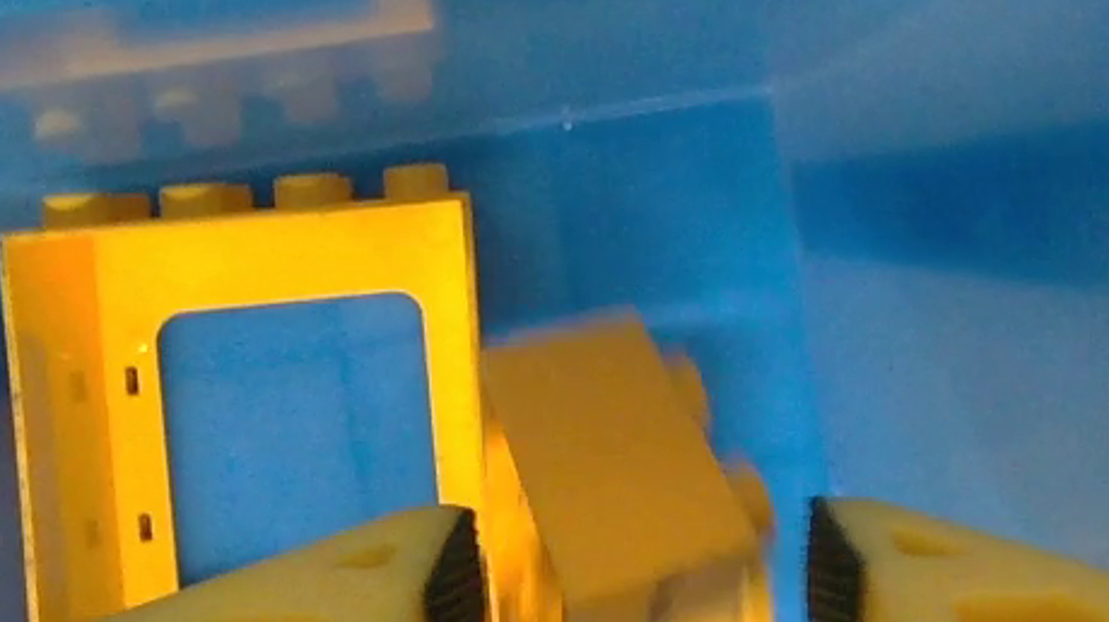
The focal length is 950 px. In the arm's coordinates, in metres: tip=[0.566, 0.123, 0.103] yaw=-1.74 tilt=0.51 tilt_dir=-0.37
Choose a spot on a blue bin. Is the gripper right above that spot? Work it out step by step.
Blue bin: pixel (1008, 165)
Where the gripper would land: (607, 455)
Offset right in the picture ≈ 0.039 m
Offset up in the picture ≈ 0.037 m
Picture right, in the arm's axes = (cos(yaw), sin(yaw)) = (cos(-1.74), sin(-1.74)) = (-0.168, -0.986)
Picture up, in the arm's axes = (-sin(yaw), cos(yaw)) = (0.986, -0.168)
Move = offset right · picture right + offset up · picture up = 0.039 · (-0.168, -0.986) + 0.037 · (0.986, -0.168) = (0.030, -0.045) m
New position = tip + move = (0.566, 0.123) + (0.030, -0.045) = (0.596, 0.078) m
Distance to move = √(0.030² + (-0.045)²) = 0.054 m
Lined up (within 0.02 m)? 0.054 ≥ 0.02, so no
